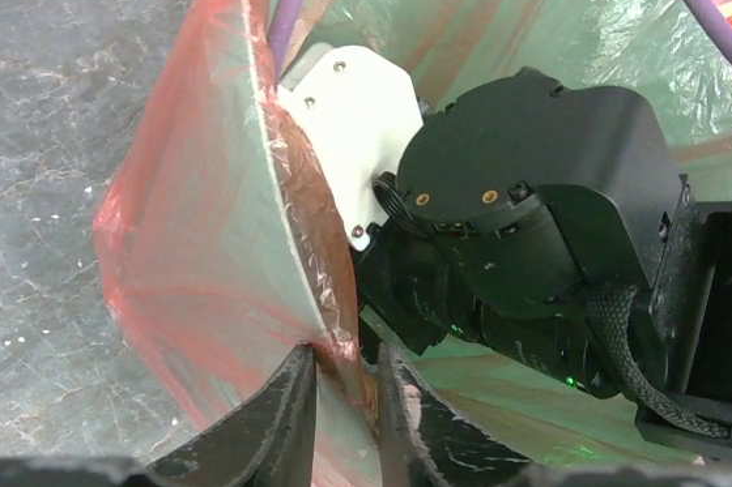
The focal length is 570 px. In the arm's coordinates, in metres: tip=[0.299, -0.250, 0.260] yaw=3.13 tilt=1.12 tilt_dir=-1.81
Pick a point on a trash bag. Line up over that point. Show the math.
Trash bag: pixel (218, 231)
Spot straight below the gripper: (189, 379)
Error right in the picture ≈ -0.031 m (measured parallel to the ground, though from here the point appears right of the landing spot)
Error up in the picture ≈ 0.035 m
Picture right, in the arm's axes = (cos(yaw), sin(yaw)) = (cos(3.13), sin(3.13)) = (-1.000, 0.012)
Picture up, in the arm's axes = (-sin(yaw), cos(yaw)) = (-0.012, -1.000)
Move = error right × picture right + error up × picture up = -0.031 × (-1.000, 0.012) + 0.035 × (-0.012, -1.000) = (0.031, -0.035) m
Target = tip + move = (0.299, -0.250) + (0.031, -0.035) = (0.330, -0.285) m
Length of the move = √(0.031² + (-0.035)²) = 0.047 m
Lined up before the move (within 0.02 m)? 0.047 ≥ 0.02, so no
